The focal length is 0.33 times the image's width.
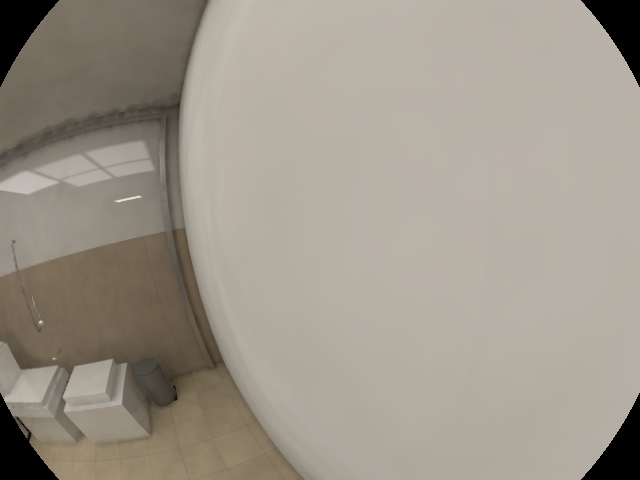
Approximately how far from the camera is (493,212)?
4.3cm

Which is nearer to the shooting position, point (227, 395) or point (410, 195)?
point (410, 195)

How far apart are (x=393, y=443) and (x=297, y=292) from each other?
4.91 inches

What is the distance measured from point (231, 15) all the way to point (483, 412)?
18.28 inches

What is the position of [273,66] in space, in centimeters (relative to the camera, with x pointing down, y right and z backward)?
(-11.8, -3.2, -10.9)

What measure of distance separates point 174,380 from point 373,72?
100.32 inches

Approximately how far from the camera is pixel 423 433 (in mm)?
68

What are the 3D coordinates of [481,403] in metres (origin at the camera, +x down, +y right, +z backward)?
(0.061, 0.061, -0.047)

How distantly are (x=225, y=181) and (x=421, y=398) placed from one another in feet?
0.871

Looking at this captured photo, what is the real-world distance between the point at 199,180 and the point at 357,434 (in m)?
0.520

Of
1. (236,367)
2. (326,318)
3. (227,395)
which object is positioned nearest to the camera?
(326,318)

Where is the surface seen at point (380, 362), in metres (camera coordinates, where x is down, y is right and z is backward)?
(0.058, 0.029, -0.087)

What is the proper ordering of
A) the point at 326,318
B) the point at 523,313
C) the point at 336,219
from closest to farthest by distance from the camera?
the point at 523,313, the point at 336,219, the point at 326,318

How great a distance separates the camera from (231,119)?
0.187 m

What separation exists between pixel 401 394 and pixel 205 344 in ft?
7.479

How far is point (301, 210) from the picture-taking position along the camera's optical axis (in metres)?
0.114

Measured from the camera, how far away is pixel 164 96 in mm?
1147

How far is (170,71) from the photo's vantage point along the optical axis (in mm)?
880

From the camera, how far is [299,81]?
0.093 metres

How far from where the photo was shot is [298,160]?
0.107 metres

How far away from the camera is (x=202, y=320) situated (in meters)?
1.743

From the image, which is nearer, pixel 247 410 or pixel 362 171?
pixel 362 171

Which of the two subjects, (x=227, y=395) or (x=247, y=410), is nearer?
(x=247, y=410)
